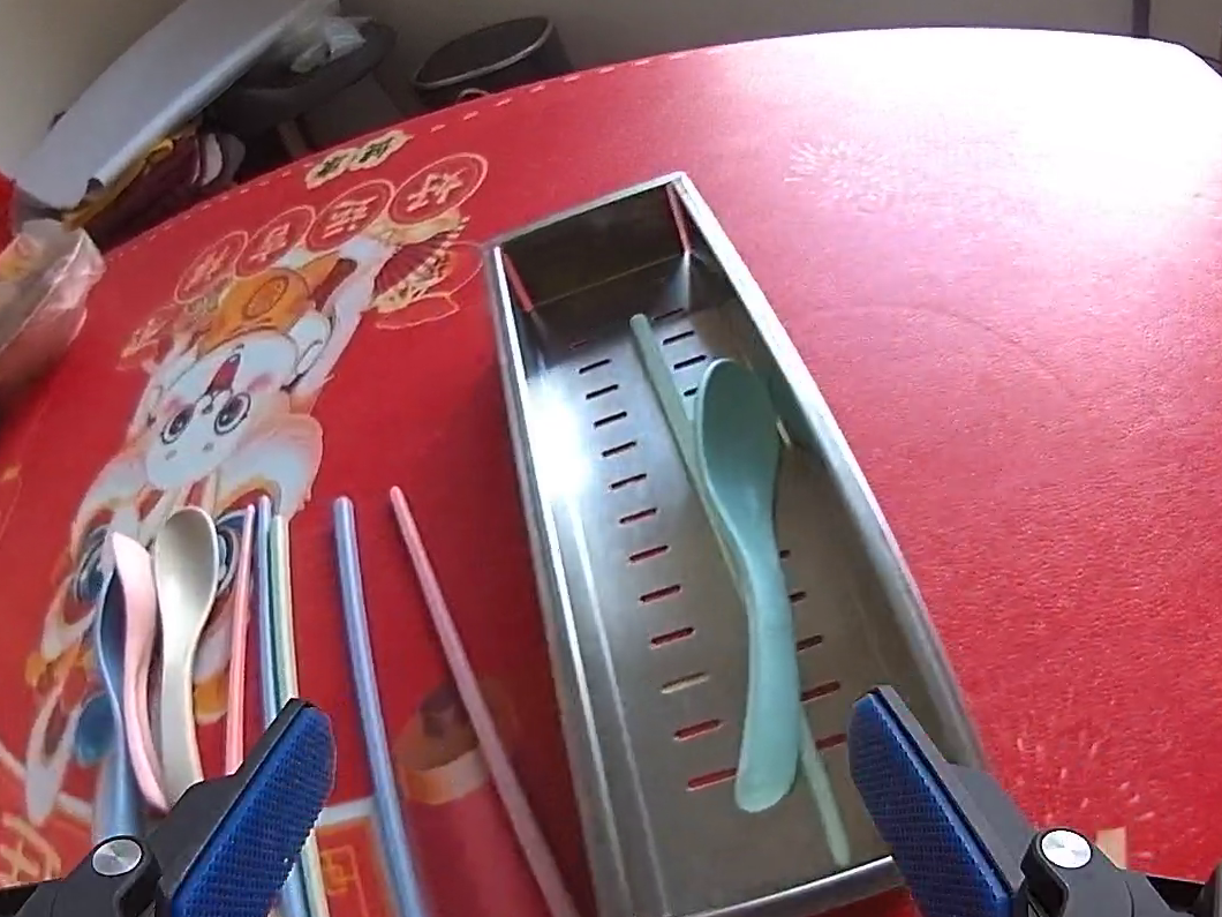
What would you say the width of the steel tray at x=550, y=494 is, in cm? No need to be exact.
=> 10 cm
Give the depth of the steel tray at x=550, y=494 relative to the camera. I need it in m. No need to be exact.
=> 0.23 m
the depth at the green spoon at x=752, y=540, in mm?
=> 212 mm
